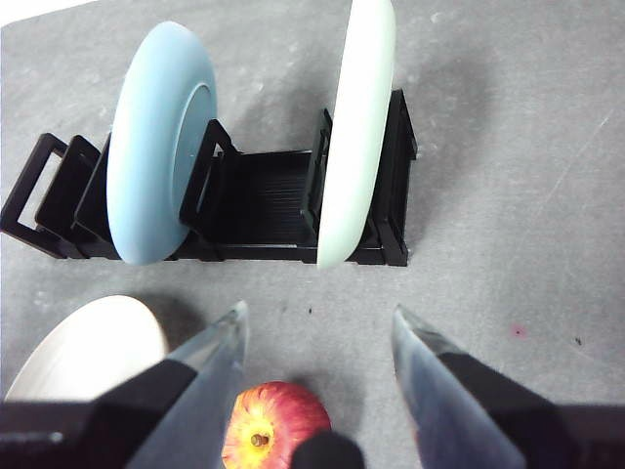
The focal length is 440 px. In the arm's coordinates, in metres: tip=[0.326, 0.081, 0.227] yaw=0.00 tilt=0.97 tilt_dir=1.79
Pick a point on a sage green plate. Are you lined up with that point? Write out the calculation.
Sage green plate: at (355, 128)
Where the gripper would land if it went straight down: (412, 432)
Offset right in the picture ≈ 0.006 m (measured in the arm's xy plane; from this camera angle, the point appears left of the landing spot)
Offset up in the picture ≈ 0.118 m
Picture right, in the arm's axes = (cos(yaw), sin(yaw)) = (cos(0.00), sin(0.00)) = (1.000, 0.000)
Picture up, in the arm's axes = (-sin(yaw), cos(yaw)) = (0.000, 1.000)
Move = offset right · picture right + offset up · picture up = 0.006 · (1.000, 0.000) + 0.118 · (0.000, 1.000) = (0.006, 0.118) m
New position = tip + move = (0.326, 0.081) + (0.006, 0.118) = (0.332, 0.199) m
Length of the move = √(0.006² + 0.118²) = 0.118 m
Lined up (within 0.02 m)? 0.118 ≥ 0.02, so no
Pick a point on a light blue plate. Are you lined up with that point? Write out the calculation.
Light blue plate: at (161, 147)
Where the gripper would land if it went straight down: (412, 432)
Offset right in the picture ≈ -0.134 m
Offset up in the picture ≈ 0.162 m
Picture right, in the arm's axes = (cos(yaw), sin(yaw)) = (cos(0.00), sin(0.00)) = (1.000, 0.000)
Picture up, in the arm's axes = (-sin(yaw), cos(yaw)) = (0.000, 1.000)
Move = offset right · picture right + offset up · picture up = -0.134 · (1.000, 0.000) + 0.162 · (0.000, 1.000) = (-0.134, 0.162) m
New position = tip + move = (0.326, 0.081) + (-0.134, 0.162) = (0.192, 0.243) m
Length of the move = √((-0.134)² + 0.162²) = 0.210 m
Lined up (within 0.02 m)? 0.210 ≥ 0.02, so no
